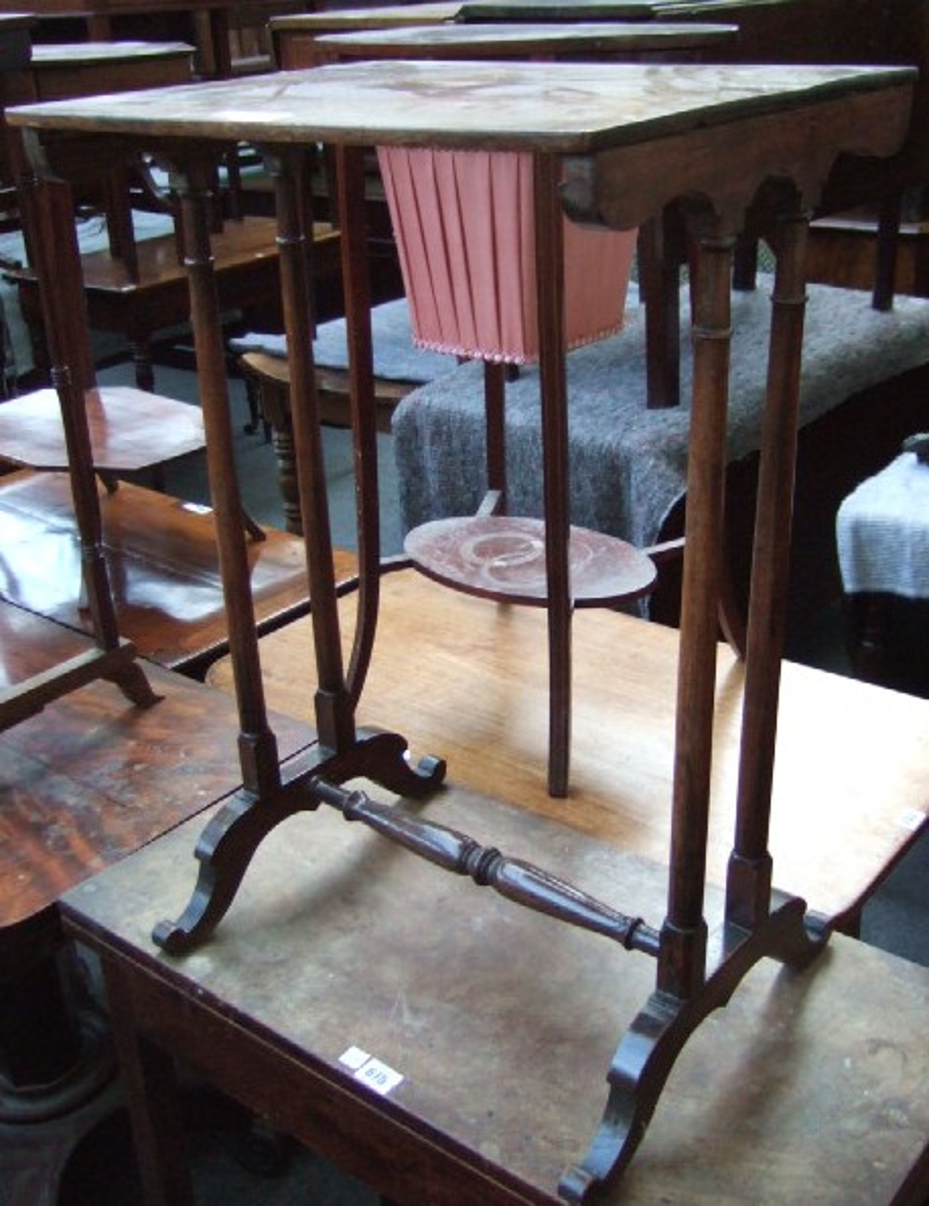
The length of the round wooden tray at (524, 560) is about 0.8 ft.
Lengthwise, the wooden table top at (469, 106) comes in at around 1.9 ft.
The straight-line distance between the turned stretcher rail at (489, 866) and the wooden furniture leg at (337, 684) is 0.8 ft.
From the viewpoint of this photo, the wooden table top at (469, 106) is 4.3 ft away.
